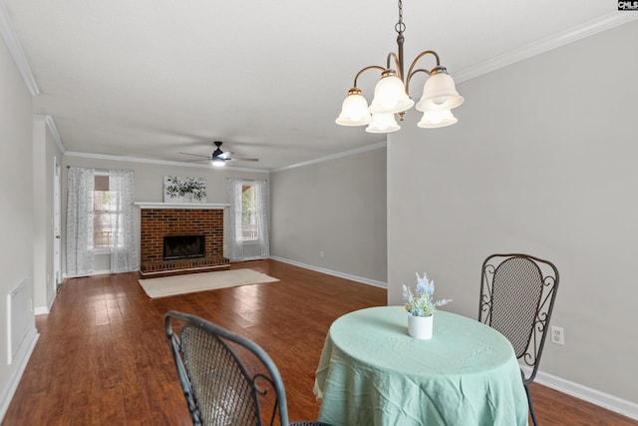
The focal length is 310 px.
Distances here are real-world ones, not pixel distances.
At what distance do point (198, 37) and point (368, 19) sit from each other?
1.16m

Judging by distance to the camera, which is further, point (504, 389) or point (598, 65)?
point (598, 65)

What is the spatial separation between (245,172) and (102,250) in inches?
143

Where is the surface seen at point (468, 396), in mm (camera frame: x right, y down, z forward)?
(515, 633, 1085)

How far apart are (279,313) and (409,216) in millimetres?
2013

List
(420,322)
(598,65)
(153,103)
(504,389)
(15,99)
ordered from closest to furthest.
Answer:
(504,389), (420,322), (598,65), (15,99), (153,103)

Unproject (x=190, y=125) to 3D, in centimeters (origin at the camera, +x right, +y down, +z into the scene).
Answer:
(-173, -119, 425)

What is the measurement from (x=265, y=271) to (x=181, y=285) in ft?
5.79

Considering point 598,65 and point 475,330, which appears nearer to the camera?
point 475,330

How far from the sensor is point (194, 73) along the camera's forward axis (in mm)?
2715

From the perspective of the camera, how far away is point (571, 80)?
7.12ft

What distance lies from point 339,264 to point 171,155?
4032 mm

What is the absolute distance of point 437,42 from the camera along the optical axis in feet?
7.43

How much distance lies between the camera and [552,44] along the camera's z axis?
222 cm

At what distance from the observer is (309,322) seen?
11.9ft

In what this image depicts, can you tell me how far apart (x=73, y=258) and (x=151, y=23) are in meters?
5.83

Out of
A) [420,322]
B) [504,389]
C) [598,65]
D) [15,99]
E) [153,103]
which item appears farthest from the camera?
[153,103]

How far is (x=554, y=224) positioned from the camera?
7.34 feet

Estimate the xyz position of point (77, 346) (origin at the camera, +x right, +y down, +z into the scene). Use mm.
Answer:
(-2290, 1265, 2977)

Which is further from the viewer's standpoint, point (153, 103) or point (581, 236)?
point (153, 103)

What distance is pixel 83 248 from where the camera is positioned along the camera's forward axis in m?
6.15

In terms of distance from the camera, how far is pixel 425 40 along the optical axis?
2.23 meters

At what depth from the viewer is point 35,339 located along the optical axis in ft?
9.99
